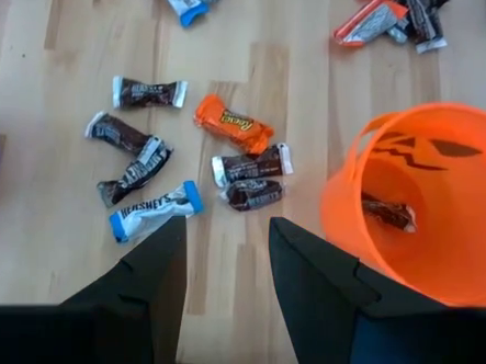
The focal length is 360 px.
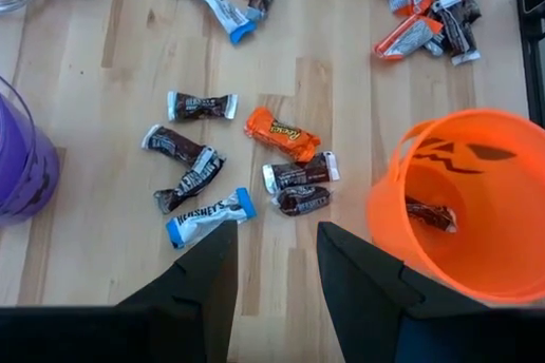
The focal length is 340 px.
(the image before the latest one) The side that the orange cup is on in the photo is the right.
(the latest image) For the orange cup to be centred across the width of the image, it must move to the left.
